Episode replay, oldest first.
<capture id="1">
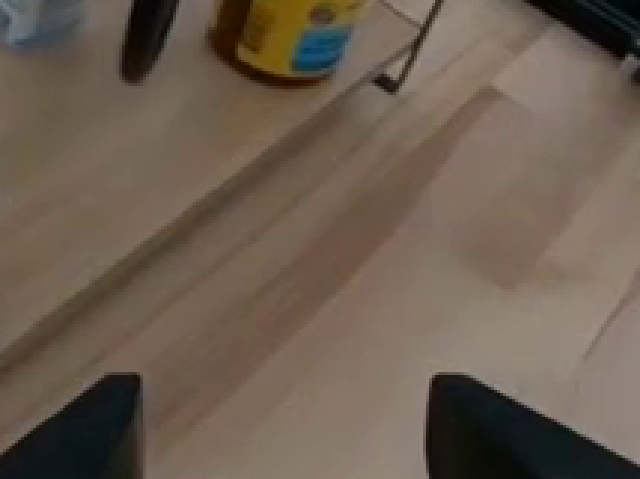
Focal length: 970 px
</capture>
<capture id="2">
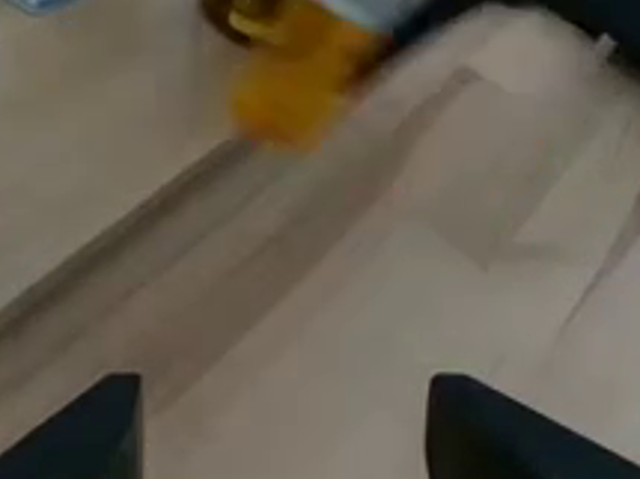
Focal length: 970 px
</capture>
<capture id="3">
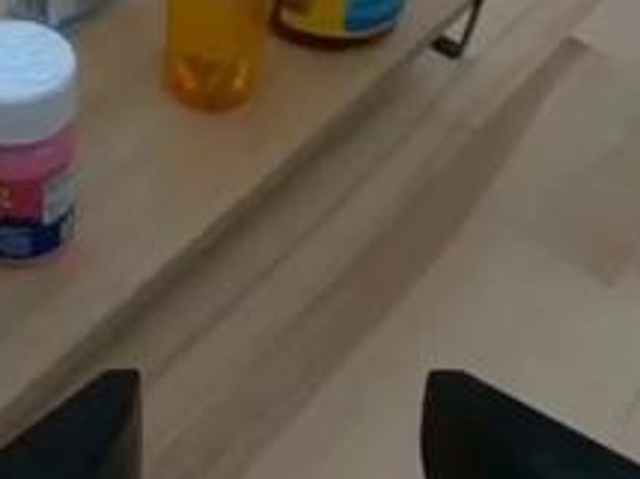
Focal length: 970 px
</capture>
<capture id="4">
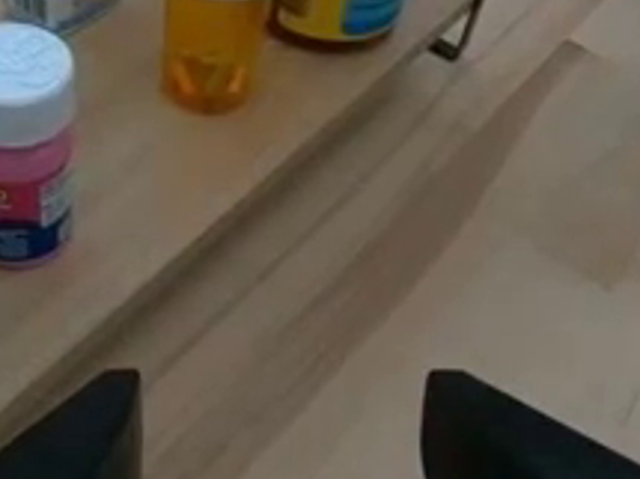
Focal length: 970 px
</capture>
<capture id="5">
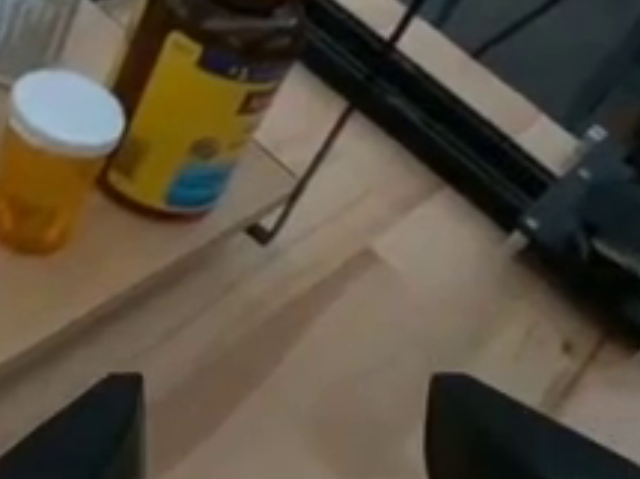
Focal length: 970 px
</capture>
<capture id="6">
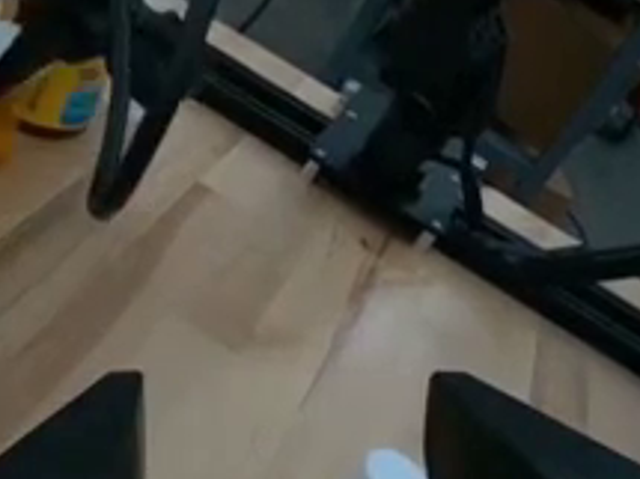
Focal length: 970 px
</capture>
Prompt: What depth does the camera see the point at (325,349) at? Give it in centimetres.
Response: I'd say 62 centimetres.

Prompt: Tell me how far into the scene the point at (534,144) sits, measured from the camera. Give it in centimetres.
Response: That's 299 centimetres.

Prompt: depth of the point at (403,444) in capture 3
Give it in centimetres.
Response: About 37 centimetres.

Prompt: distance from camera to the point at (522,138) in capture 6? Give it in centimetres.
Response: 300 centimetres.

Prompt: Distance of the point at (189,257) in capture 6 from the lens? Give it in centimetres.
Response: I'd say 62 centimetres.

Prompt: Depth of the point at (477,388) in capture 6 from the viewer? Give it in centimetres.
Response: About 10 centimetres from the camera.

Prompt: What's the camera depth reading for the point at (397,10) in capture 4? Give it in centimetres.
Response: 43 centimetres.

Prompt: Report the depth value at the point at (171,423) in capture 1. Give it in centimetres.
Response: I'd say 40 centimetres.

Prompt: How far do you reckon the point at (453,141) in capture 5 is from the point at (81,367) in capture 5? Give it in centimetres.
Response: Best guess: 36 centimetres.

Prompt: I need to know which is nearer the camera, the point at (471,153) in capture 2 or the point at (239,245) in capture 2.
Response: The point at (239,245) in capture 2.

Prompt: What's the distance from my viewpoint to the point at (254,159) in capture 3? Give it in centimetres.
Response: Approximately 38 centimetres.

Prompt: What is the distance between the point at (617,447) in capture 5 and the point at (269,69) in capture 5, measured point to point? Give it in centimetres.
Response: Somewhere around 32 centimetres.

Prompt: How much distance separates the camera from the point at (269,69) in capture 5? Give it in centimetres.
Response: 40 centimetres or so.

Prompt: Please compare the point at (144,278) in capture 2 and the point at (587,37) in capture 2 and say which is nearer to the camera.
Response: The point at (144,278) in capture 2 is closer to the camera.

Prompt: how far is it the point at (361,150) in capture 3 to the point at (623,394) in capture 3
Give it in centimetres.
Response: I'd say 16 centimetres.

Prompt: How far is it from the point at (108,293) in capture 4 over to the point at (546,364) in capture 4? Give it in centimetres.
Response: Just about 18 centimetres.

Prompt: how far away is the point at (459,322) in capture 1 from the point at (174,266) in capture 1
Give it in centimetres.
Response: Around 15 centimetres, point to point.

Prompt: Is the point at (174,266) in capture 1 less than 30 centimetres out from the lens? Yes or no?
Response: No.

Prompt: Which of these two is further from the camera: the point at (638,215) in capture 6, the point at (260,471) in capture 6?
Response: The point at (638,215) in capture 6 is farther.

